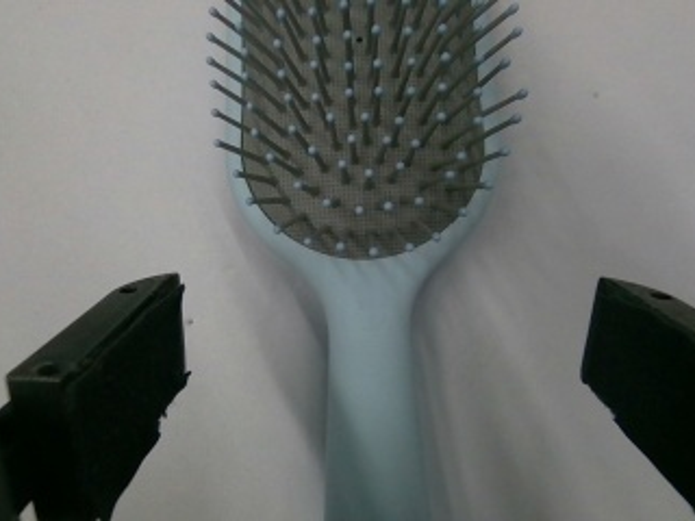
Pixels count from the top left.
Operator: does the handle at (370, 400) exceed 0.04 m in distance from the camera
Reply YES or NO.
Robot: YES
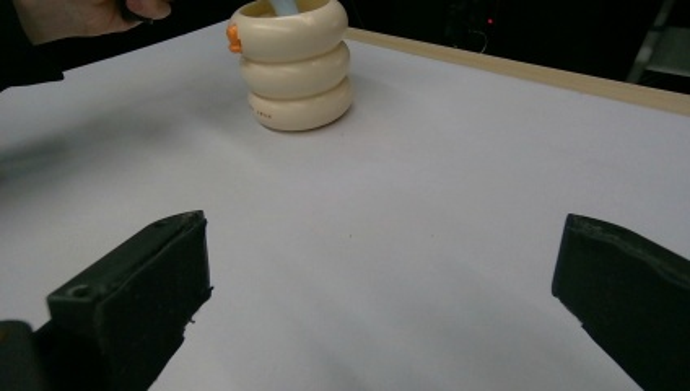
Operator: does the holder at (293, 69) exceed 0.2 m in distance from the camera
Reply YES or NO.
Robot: YES
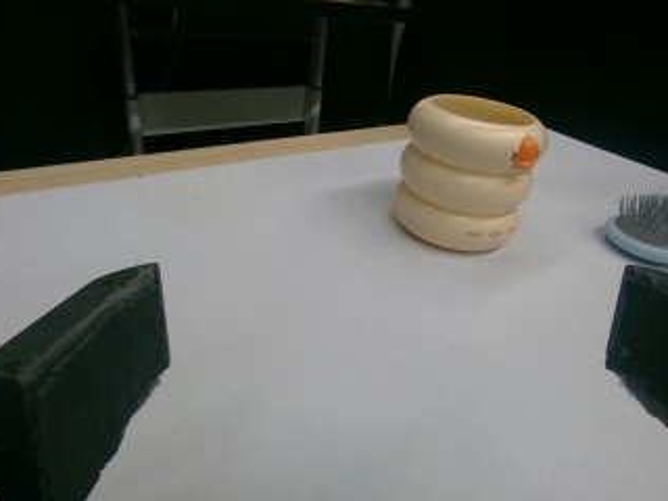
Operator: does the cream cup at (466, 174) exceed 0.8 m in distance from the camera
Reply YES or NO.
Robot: NO
